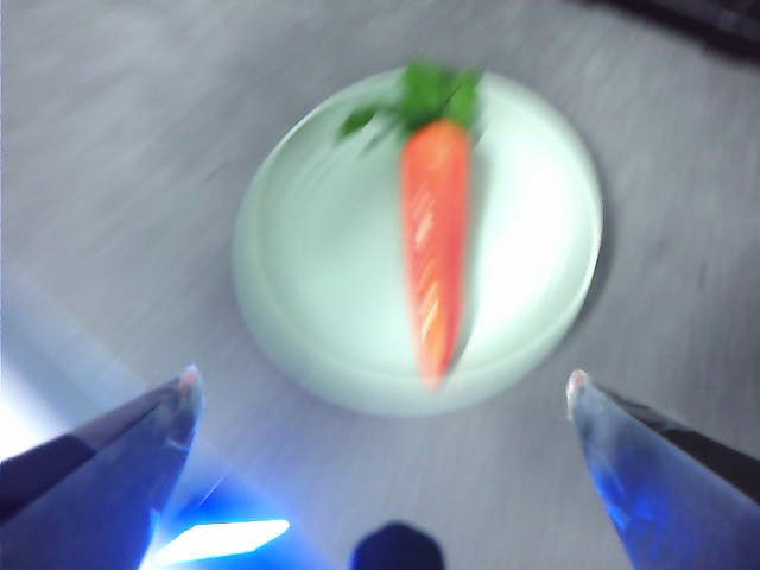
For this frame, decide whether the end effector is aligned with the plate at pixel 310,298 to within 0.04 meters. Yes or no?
No.
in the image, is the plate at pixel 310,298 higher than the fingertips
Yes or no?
Yes.
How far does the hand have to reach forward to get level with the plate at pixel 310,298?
7.0 inches.
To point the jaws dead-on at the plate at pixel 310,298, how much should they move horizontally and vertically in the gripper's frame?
Left 1.8 inches and down 2.0 inches.
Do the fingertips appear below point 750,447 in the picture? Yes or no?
No.
